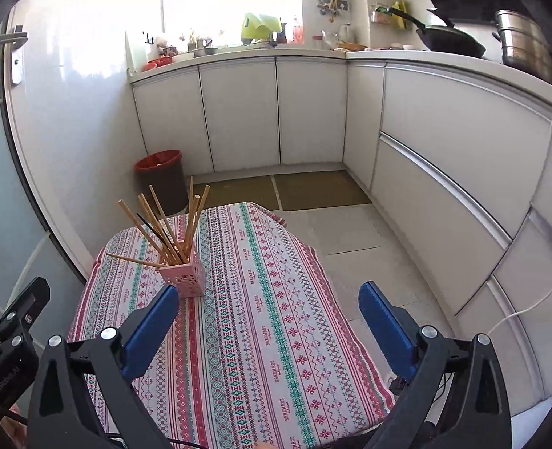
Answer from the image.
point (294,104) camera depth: 1.11 metres
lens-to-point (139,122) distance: 1.02 metres
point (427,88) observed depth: 0.49 metres
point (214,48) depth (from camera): 1.12 metres
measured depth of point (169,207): 1.11 metres
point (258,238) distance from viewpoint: 0.58 metres
